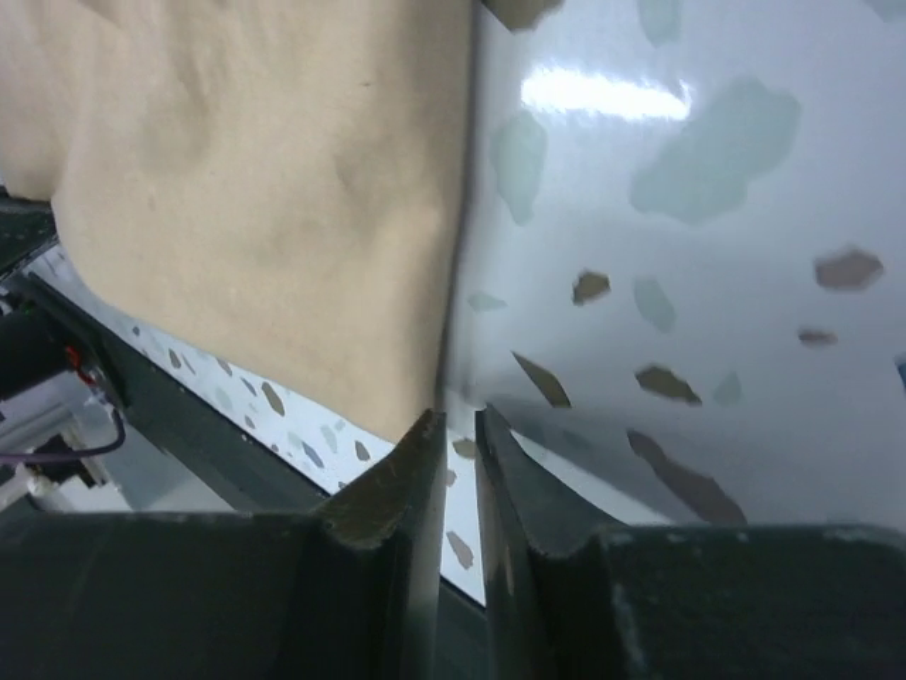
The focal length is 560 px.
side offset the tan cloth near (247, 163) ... Left: 5.6 cm
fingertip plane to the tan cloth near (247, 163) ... 4.8 cm
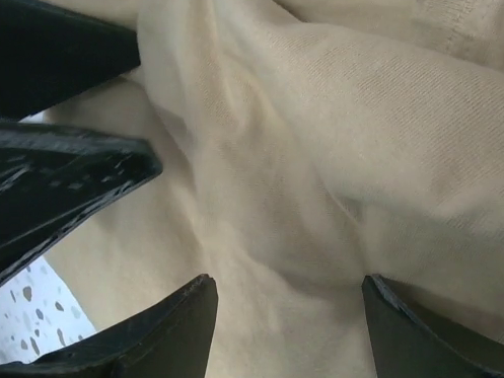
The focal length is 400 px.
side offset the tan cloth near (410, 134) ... Right: 3.0 cm
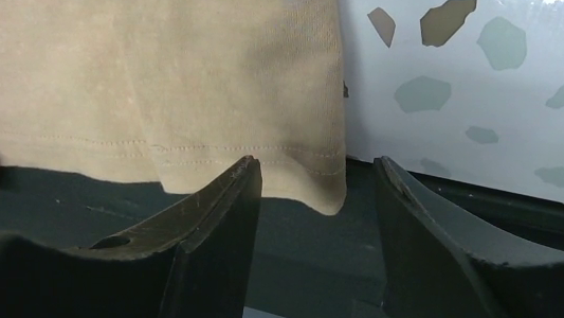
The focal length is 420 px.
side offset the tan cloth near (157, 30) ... Left: 6.0 cm
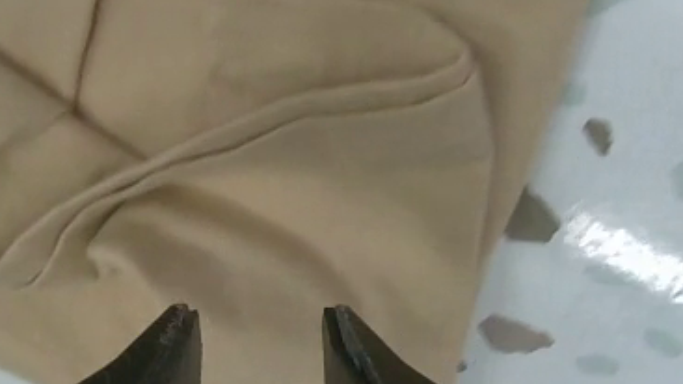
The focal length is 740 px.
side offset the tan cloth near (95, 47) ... Left: 5.0 cm
